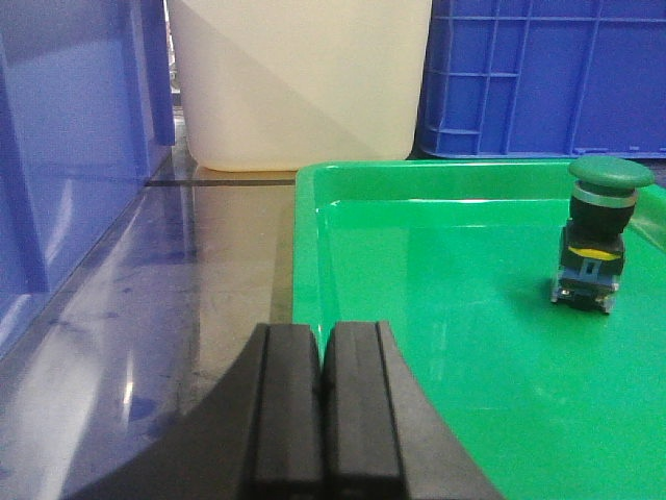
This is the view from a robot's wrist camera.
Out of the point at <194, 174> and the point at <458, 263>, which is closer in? the point at <458, 263>
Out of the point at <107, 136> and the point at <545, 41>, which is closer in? the point at <107, 136>
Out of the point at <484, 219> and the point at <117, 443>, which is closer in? the point at <117, 443>
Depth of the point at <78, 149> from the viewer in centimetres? 30.8 centimeters
